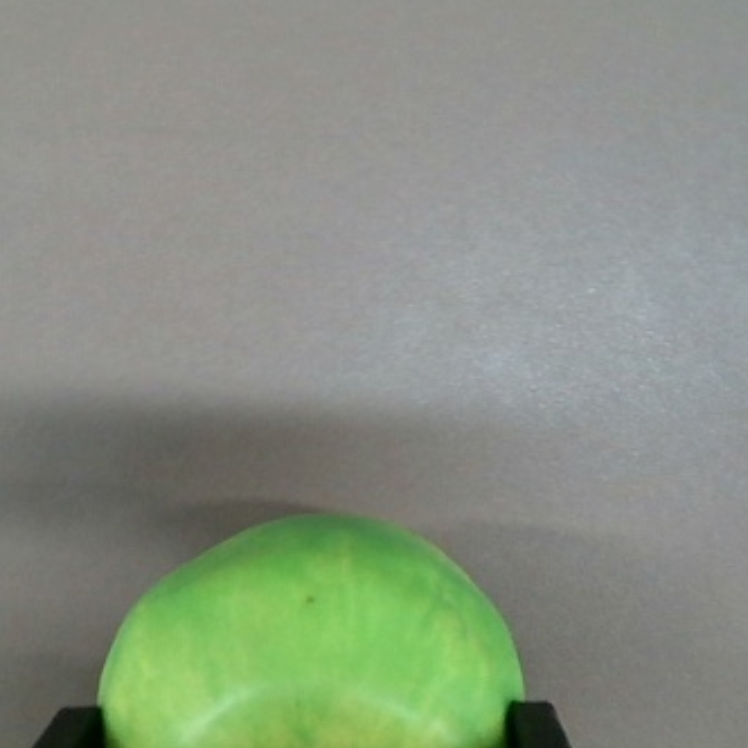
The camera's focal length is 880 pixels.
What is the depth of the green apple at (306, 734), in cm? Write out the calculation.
Physical span ≈ 6.5 cm
Edge pixels: (107, 734), (503, 734)
Apparent span = 503 − 107 = 396 px
Distance from the camera = focal length × physical span / apparent span = 880 × 6.5 / 396 = 14.4 cm
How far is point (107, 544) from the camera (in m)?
0.225
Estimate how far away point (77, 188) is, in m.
0.221
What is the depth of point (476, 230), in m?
0.216
